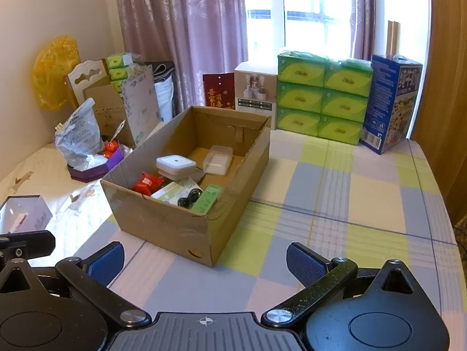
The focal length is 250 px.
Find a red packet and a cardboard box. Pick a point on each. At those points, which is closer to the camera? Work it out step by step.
Red packet: at (218, 85), depth: about 71.8 cm
Cardboard box: at (198, 237), depth: about 35.6 cm
Depths: 35.6 < 71.8
Answer: cardboard box
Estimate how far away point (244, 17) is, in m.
1.291
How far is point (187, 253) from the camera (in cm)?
40.3
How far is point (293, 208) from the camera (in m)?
0.491
